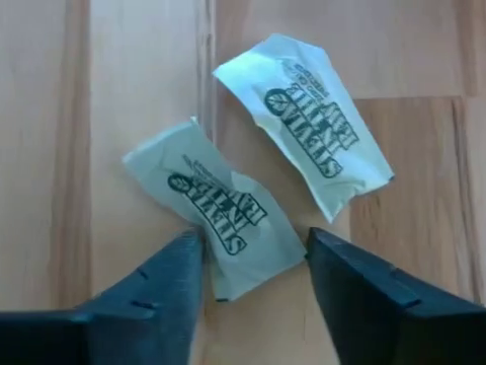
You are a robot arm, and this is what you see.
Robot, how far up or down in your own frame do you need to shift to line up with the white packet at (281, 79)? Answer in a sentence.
In gripper coordinates, the vertical delta from the gripper's pointing axis to the white packet at (281, 79) is 5.0 cm up.
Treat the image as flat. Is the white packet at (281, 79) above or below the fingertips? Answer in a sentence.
The white packet at (281, 79) appears above the fingertips in the image.
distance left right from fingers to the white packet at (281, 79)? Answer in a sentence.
The lateral shift required before the jaws line up with the white packet at (281, 79) is 0.6 cm right.
